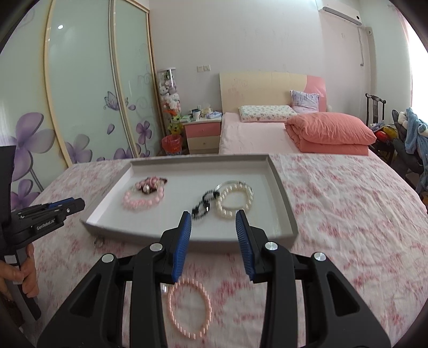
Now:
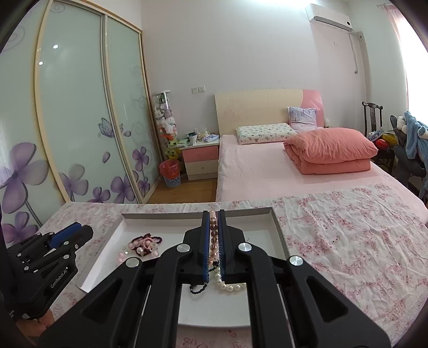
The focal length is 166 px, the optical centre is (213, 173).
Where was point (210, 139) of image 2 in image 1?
[212, 115]
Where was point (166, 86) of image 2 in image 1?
[171, 63]
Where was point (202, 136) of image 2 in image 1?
[205, 113]
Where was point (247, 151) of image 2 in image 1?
[248, 128]
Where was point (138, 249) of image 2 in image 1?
[145, 187]
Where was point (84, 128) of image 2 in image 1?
[91, 101]
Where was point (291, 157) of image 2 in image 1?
[291, 136]
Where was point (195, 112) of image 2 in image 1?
[199, 90]
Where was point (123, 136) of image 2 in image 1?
[128, 109]
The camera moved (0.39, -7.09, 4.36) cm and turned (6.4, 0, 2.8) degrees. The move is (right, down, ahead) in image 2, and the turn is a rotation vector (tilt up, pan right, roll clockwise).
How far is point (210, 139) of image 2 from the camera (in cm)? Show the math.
In image 1: (212, 115)
Lens distortion: small
With the camera's turn undone = (212, 115) rotated by (-6.4, 0, -2.8) degrees = (210, 135)
Shift in y = 135 - 139 = -4 px, too small to triangulate
Estimated depth ~ 197.3 cm
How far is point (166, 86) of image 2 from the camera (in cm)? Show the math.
In image 1: (171, 63)
Lens distortion: too large to triangulate
Estimated depth ~ 195.3 cm
